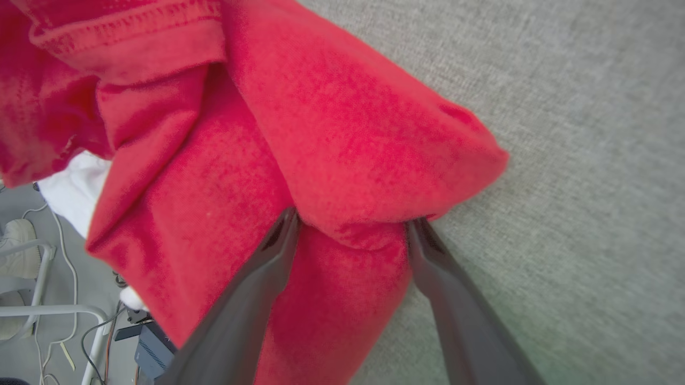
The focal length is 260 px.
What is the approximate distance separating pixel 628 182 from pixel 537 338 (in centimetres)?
4.8

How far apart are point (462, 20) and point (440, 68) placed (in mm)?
14

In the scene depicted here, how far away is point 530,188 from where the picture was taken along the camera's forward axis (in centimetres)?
7.0

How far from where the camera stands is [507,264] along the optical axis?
7.4 centimetres

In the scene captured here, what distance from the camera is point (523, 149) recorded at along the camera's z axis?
70 mm

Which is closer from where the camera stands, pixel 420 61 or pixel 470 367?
pixel 470 367

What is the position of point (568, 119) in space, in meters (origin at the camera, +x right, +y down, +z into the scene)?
(0.059, -0.019, 0.066)

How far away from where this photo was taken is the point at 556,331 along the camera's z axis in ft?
0.228

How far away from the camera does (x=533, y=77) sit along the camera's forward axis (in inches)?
2.69

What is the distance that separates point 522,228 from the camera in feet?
0.235

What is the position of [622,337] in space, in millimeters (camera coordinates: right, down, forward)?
(73, 38, 63)

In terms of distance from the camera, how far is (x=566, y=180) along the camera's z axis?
2.61 inches

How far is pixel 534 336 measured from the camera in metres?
0.072

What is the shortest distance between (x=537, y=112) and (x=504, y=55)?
0.059 feet

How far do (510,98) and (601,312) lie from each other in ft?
0.200

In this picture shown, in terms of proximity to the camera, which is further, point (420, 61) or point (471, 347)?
point (420, 61)
